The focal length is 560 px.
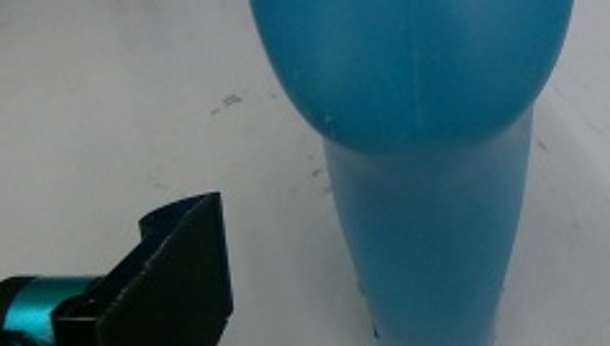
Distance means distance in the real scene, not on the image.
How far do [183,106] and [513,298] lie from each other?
0.602 ft

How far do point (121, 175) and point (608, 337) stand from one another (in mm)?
219

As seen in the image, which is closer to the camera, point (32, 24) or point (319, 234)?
point (319, 234)

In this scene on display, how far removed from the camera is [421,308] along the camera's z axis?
13.4 centimetres

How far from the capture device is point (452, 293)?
0.13 meters

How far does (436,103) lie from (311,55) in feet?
0.06

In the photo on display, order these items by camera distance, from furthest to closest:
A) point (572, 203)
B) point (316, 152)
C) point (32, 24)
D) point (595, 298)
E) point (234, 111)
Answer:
1. point (32, 24)
2. point (234, 111)
3. point (316, 152)
4. point (572, 203)
5. point (595, 298)

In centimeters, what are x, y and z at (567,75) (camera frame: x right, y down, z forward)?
(12.4, -4.6, 24.9)

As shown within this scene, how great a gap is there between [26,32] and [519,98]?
34.1cm

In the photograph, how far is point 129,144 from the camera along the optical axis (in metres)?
0.28

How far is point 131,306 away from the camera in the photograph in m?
0.07

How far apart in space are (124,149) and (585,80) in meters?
0.22

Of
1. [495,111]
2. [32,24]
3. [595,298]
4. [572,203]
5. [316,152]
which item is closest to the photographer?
[495,111]

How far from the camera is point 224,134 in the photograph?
0.27 meters

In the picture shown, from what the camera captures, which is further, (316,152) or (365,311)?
(316,152)

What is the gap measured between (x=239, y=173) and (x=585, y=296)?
0.509 ft

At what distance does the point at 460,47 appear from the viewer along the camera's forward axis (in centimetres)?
7.0

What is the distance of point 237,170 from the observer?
0.857 ft

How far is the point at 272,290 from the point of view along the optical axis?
224mm

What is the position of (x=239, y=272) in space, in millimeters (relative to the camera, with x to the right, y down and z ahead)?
(-25, 41, 232)

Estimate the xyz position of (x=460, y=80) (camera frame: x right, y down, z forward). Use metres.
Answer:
(0.020, -0.012, 0.072)

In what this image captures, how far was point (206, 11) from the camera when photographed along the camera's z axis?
0.33 metres

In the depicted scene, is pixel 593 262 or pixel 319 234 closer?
pixel 593 262
